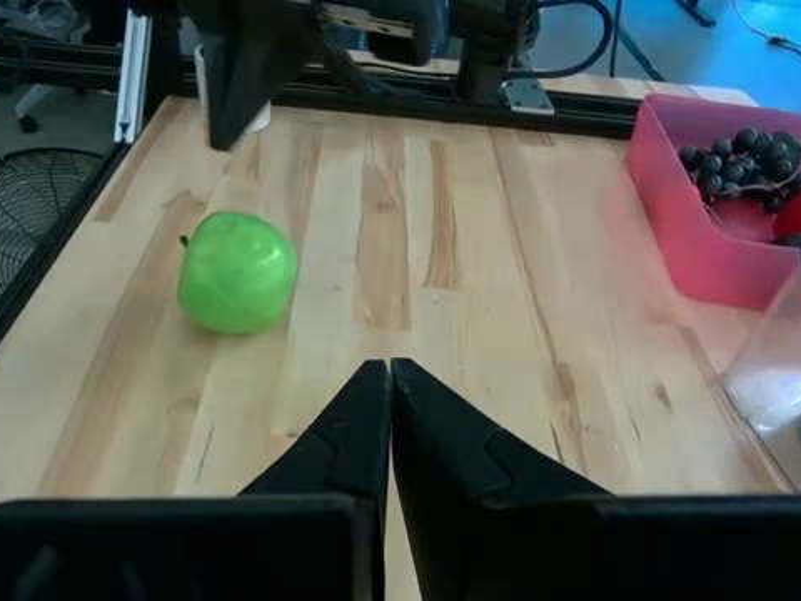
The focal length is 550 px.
Q1. How wide is the apple, for grasping purposes in cm?
A1. 7.4cm

